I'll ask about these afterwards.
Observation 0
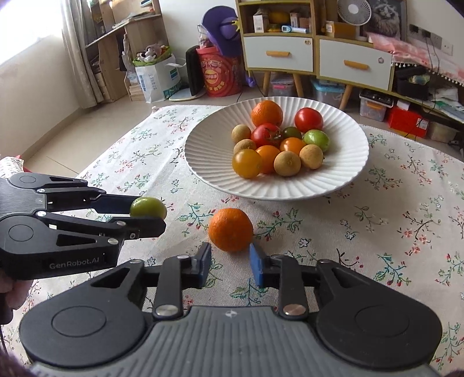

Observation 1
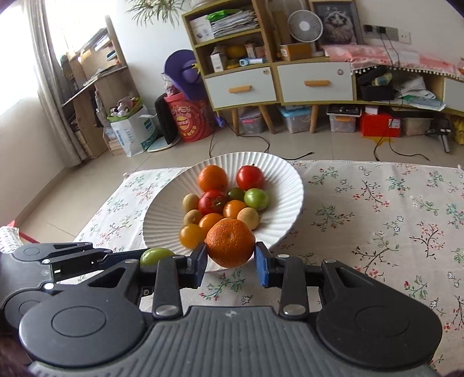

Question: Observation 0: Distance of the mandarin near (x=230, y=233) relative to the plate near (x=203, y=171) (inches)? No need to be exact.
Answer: 3in

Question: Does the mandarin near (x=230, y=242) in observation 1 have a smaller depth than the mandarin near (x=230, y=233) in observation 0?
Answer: yes

